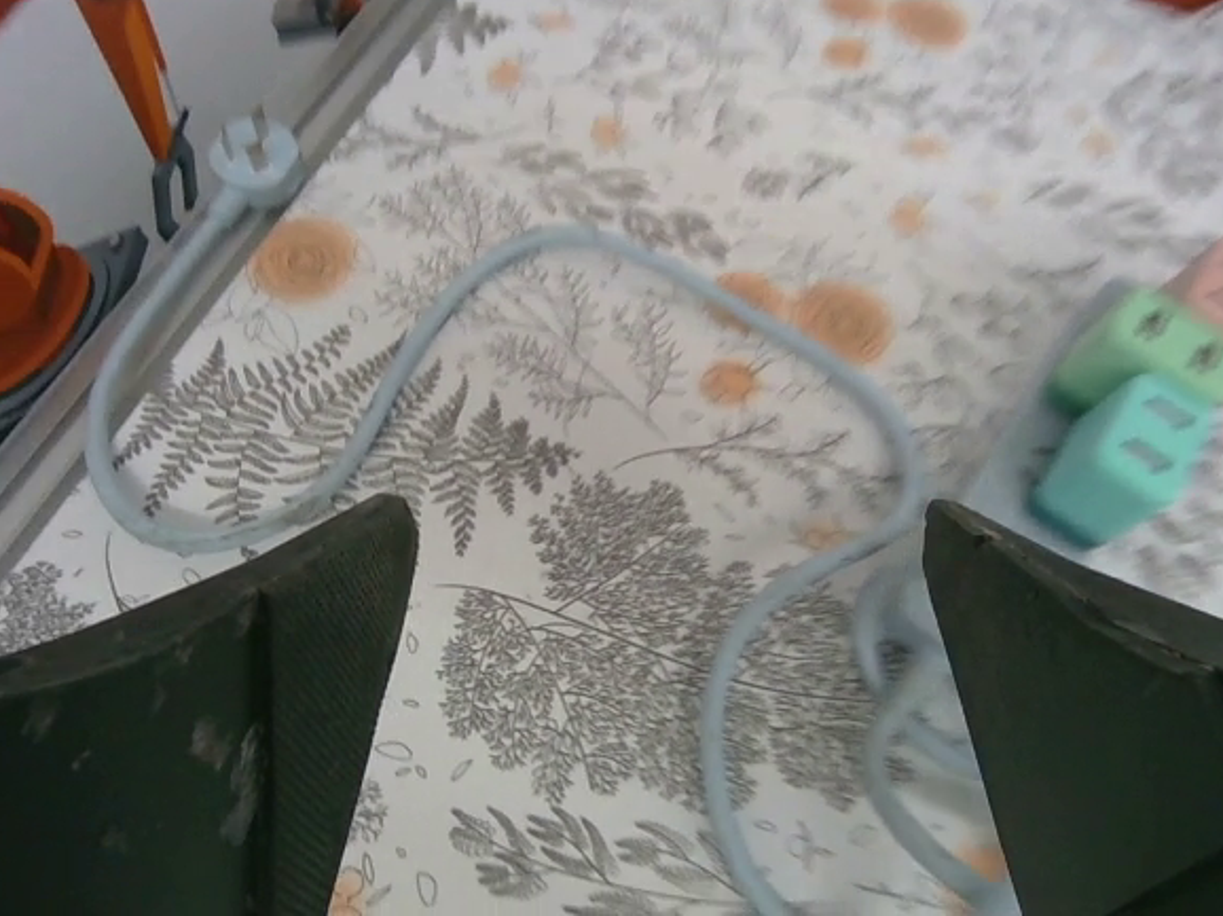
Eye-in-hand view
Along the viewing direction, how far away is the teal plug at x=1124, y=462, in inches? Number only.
9.3
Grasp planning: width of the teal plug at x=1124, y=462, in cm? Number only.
3.9
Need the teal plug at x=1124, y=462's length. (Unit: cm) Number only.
5.7
